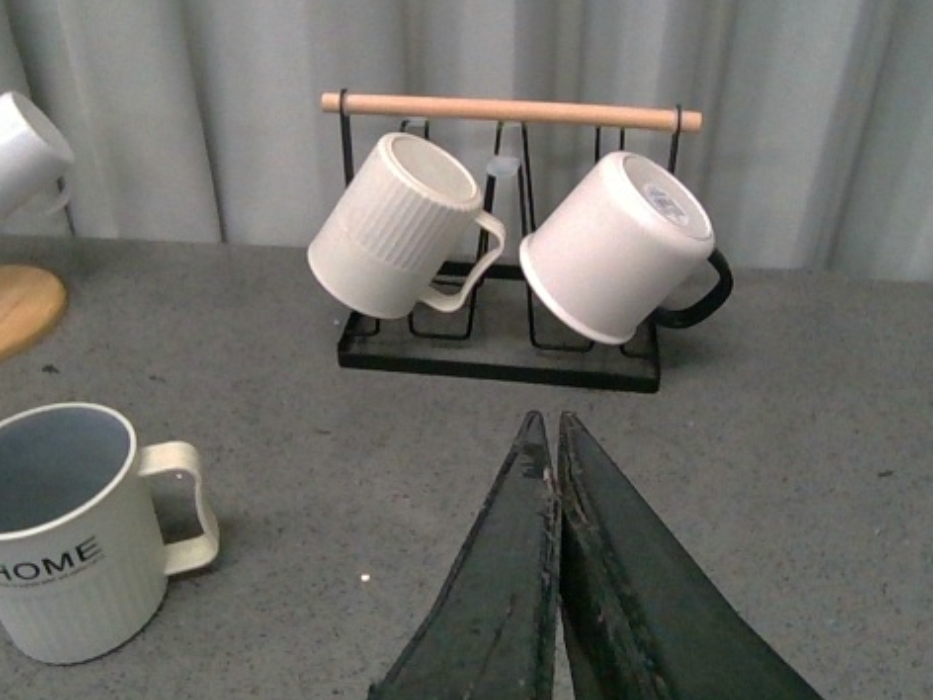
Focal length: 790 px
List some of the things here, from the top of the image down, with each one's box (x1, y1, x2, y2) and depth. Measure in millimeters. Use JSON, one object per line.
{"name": "black metal drying rack", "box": [336, 91, 731, 394], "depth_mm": 590}
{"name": "white mug", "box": [308, 132, 506, 318], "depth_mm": 482}
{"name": "white mug", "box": [520, 150, 731, 344], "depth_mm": 449}

